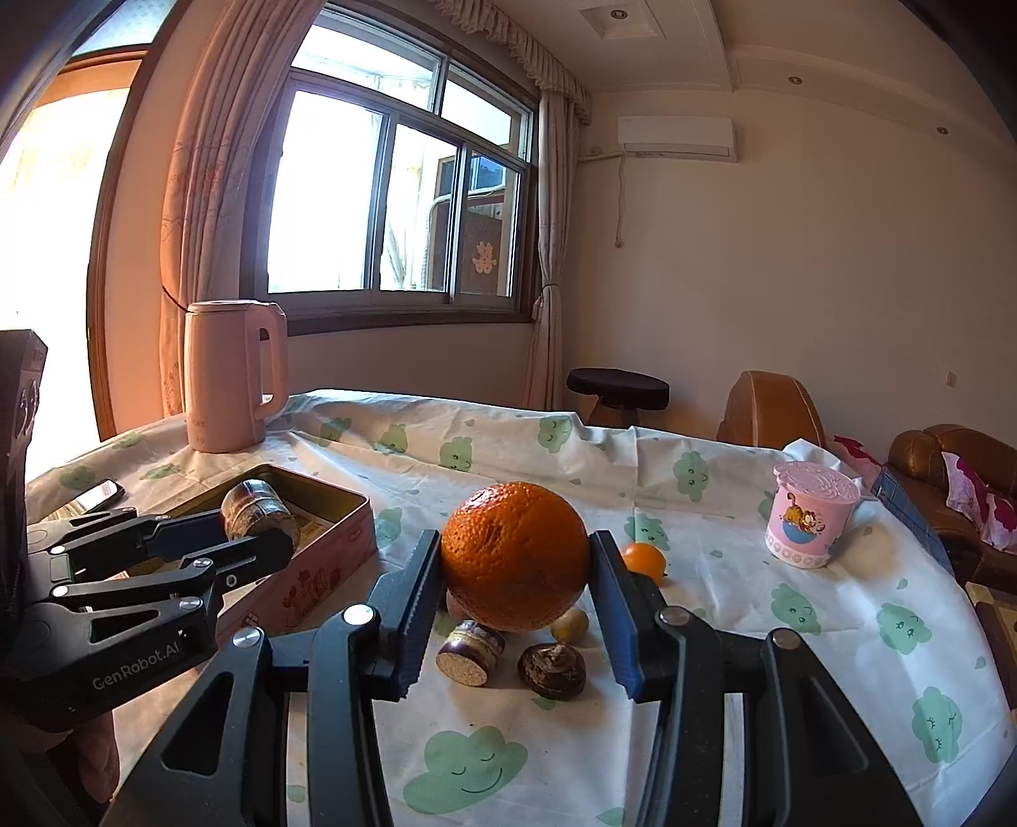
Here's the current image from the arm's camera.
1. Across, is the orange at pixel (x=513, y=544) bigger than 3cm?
Yes
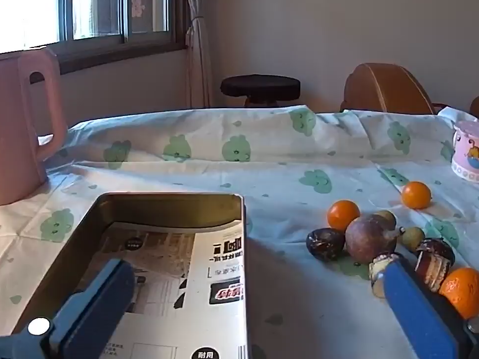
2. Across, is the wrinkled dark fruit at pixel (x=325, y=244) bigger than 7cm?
No
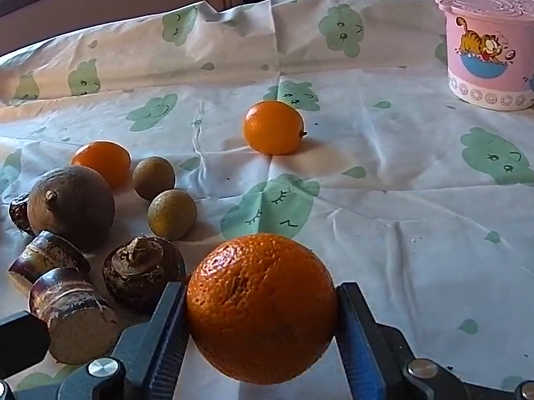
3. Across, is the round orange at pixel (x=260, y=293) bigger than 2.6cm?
Yes
